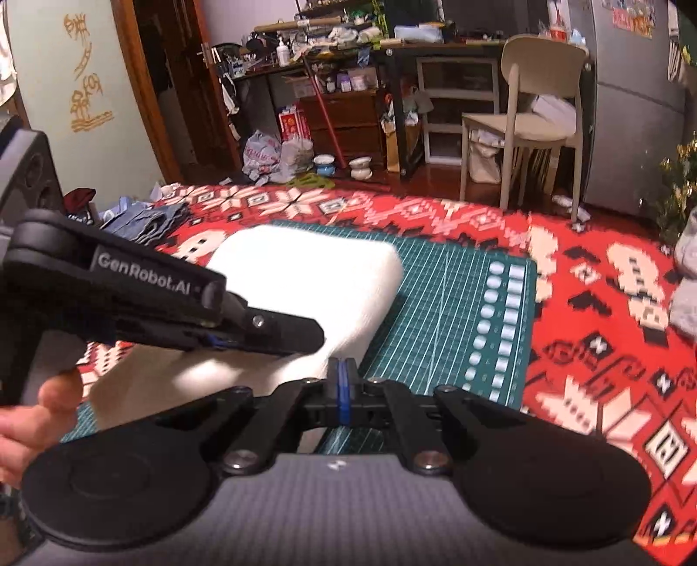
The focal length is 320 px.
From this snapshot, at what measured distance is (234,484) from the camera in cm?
4.7

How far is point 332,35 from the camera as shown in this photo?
1.437 metres

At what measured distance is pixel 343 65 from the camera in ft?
4.988

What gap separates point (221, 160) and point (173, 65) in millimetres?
1141

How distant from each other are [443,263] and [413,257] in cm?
2.8

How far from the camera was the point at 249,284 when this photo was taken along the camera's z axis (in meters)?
0.206

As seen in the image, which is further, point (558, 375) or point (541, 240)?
point (541, 240)

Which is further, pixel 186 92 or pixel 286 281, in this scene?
pixel 186 92

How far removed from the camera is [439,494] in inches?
1.77

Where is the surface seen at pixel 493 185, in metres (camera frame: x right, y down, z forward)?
(0.805, -0.513, 1.457)

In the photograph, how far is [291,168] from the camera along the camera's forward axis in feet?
6.349

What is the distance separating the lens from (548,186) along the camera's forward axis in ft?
4.281

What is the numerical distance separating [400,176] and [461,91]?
2.075ft

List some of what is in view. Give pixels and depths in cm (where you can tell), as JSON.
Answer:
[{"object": "red patterned blanket", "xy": [588, 305], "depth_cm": 20.3}, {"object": "beige chair", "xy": [532, 109]}, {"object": "mat", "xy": [458, 283], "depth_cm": 25.2}]

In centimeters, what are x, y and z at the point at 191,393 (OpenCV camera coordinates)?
(-7.3, 5.5, 14.7)

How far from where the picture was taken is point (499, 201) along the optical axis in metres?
1.335

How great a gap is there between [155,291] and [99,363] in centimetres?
24.0

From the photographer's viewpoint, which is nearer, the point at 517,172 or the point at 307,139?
the point at 517,172
